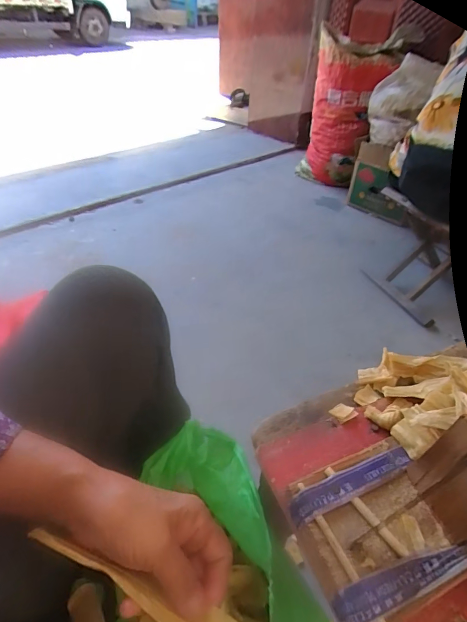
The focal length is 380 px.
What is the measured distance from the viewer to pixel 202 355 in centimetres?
116.4

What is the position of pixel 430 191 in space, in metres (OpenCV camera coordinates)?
(0.511, -0.312, 0.975)

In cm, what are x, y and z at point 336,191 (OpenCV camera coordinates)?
(48.9, -56.8, 178.2)

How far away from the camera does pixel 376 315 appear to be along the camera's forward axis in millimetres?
1115

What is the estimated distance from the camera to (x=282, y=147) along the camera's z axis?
7.281 feet

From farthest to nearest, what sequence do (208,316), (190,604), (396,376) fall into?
(208,316) → (396,376) → (190,604)

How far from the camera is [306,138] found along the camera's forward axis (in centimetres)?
214.7

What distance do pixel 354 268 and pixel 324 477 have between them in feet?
3.556

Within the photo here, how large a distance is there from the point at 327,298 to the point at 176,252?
0.555 metres

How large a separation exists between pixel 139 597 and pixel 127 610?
1.1cm

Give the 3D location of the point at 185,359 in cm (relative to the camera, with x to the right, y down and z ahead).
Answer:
(-15.1, 15.1, 117.1)

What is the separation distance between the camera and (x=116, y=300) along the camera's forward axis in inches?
15.81

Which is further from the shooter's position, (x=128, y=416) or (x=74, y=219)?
(x=74, y=219)

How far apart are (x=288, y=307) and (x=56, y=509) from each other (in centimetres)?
93.2

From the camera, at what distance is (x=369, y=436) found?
0.985ft

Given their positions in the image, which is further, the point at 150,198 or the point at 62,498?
the point at 150,198

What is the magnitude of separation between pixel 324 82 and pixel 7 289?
59.37 inches

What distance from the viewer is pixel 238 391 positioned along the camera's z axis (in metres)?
1.160

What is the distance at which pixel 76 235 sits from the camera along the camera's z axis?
1.386 metres

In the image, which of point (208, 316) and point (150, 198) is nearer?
point (208, 316)

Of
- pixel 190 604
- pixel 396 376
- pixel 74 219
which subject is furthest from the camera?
pixel 74 219

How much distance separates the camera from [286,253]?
1324 mm

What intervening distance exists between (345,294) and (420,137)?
458 millimetres
